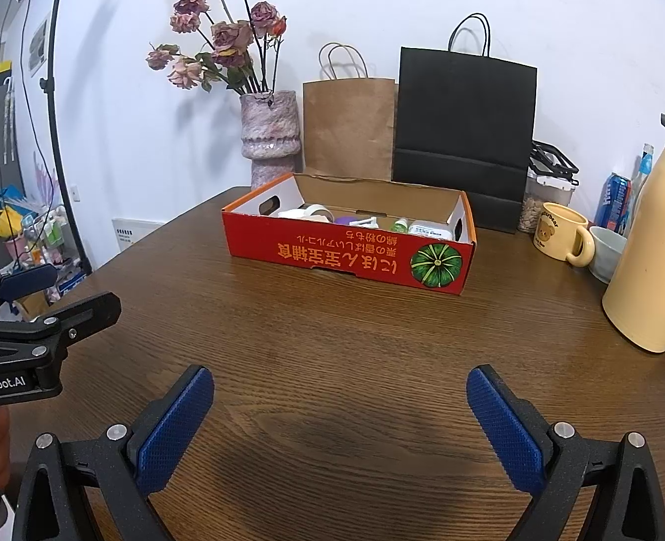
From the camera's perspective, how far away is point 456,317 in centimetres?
30.8

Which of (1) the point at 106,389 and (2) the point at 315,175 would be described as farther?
(2) the point at 315,175

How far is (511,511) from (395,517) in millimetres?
82

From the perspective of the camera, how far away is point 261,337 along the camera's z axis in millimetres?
287

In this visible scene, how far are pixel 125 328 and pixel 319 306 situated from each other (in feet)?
0.76

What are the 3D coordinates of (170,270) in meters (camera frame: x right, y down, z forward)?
(-0.237, -0.002, 0.400)

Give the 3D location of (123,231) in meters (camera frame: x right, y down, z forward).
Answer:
(-0.894, -0.169, 1.072)

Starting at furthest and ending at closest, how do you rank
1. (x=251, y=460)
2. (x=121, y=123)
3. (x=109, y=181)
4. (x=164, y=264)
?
(x=109, y=181) → (x=121, y=123) → (x=164, y=264) → (x=251, y=460)

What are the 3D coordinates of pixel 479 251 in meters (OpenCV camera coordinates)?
(0.232, -0.031, 0.440)

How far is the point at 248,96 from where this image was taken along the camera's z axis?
532mm

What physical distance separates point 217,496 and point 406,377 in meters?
0.18

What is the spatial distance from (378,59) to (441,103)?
196 millimetres

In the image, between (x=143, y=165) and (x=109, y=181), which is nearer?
(x=143, y=165)

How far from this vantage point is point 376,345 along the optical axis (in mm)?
277

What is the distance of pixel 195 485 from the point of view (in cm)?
15.5

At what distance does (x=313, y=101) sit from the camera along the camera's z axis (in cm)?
58.4

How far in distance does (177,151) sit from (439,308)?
872 millimetres

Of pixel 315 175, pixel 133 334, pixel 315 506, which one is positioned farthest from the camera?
pixel 315 175

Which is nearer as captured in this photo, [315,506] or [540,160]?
[315,506]

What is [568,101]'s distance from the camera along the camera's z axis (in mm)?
422

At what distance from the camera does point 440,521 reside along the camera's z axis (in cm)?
13.4

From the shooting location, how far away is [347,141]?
58.0cm

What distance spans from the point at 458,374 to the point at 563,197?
1.469 feet
